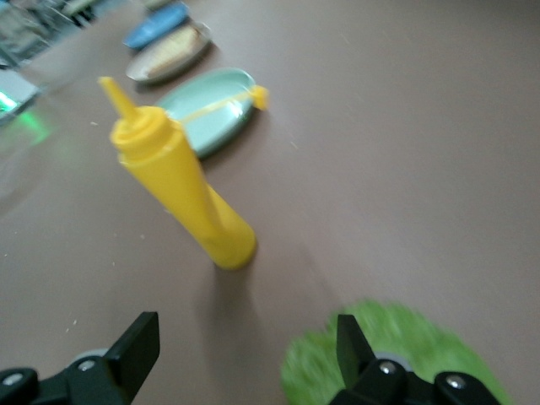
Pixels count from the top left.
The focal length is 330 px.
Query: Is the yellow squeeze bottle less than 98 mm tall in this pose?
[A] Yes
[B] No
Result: [B] No
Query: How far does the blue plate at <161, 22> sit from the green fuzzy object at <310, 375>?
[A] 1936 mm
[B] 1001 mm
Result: [B] 1001 mm
